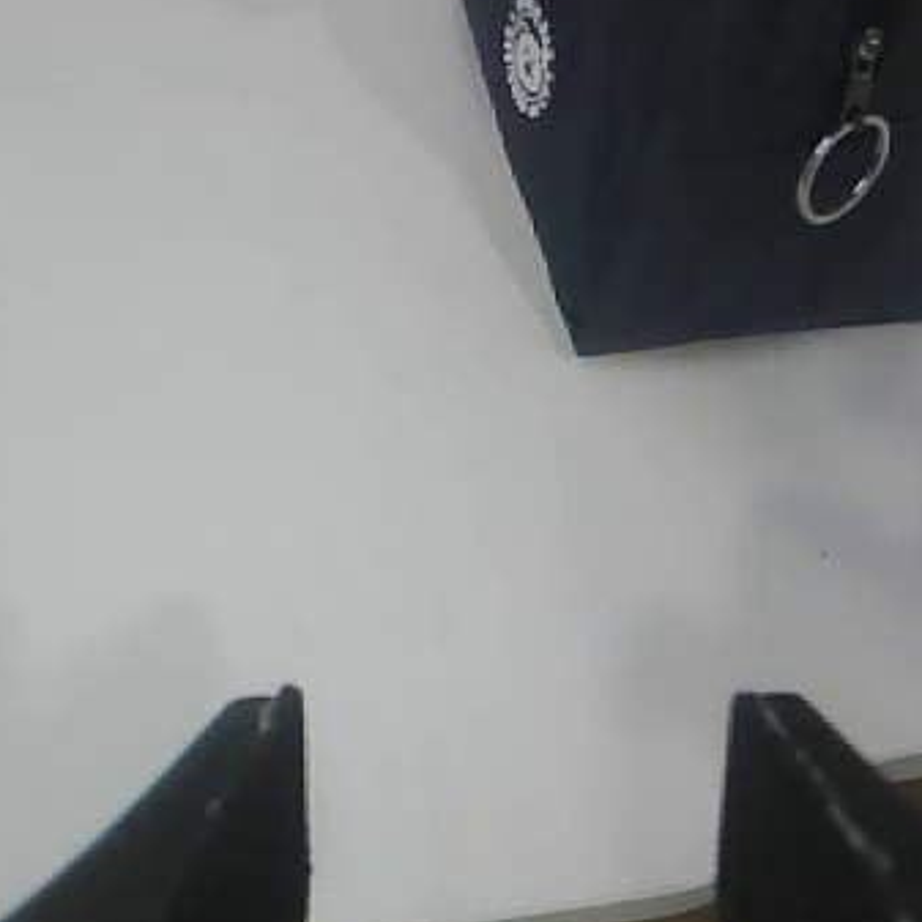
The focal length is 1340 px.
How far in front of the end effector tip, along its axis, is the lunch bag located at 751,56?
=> about 8.8 inches
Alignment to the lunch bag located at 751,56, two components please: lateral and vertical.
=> right 2.2 inches and up 1.7 inches
